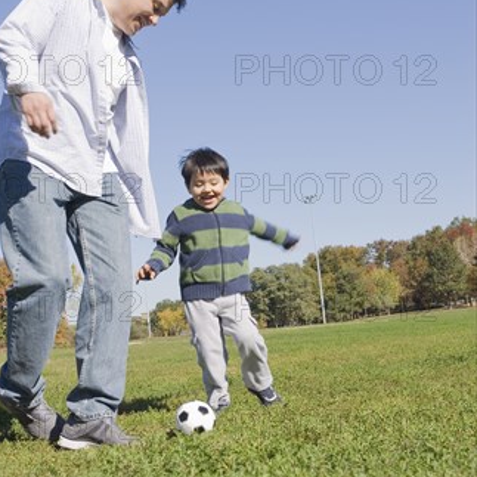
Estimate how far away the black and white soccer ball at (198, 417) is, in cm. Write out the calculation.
Endpoints: (175, 417), (215, 417)
Actual span ≈ 24.9 cm
Span in pixels = 215 - 175 = 40 px
Focal length ≈ 850 px
Distance from the camera = focal length · actual span / span in pixels = 850 · 24.9 / 40 = 529.1 cm
